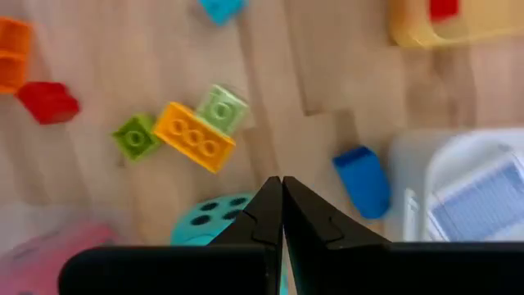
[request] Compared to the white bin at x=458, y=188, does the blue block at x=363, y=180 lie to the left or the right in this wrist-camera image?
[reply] Left.
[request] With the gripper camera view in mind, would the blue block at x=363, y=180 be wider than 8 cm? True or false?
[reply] False.
